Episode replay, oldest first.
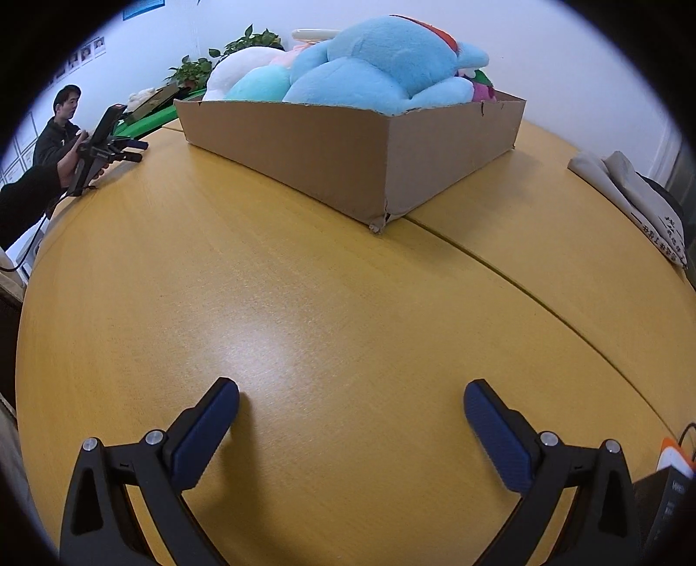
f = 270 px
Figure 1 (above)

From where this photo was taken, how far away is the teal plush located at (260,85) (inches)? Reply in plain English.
Looks like 8.0 in.
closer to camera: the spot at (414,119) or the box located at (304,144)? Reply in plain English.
The spot at (414,119), it seems.
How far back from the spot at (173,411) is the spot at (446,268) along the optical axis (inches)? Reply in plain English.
I'd say 2.2 in.
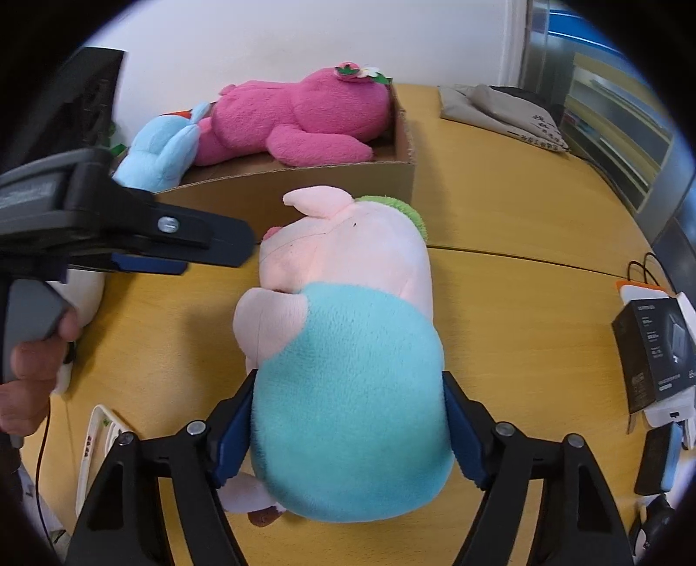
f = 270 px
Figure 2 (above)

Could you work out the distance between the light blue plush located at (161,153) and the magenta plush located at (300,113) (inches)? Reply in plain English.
About 7.3 in, straight-line.
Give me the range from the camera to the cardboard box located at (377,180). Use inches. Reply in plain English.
6.7 in.
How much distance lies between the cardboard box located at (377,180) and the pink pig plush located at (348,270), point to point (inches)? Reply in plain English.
I'd say 3.7 in.
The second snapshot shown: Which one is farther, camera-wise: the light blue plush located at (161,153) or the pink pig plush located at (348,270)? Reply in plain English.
I think the light blue plush.
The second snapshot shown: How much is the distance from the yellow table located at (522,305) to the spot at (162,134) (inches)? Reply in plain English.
Estimated: 17.4 in.
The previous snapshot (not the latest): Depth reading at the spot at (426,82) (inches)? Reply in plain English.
Roughly 5.7 in.
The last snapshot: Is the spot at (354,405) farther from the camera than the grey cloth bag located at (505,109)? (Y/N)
N.
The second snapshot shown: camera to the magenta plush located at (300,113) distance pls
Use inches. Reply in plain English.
I'd estimate 10.4 in.
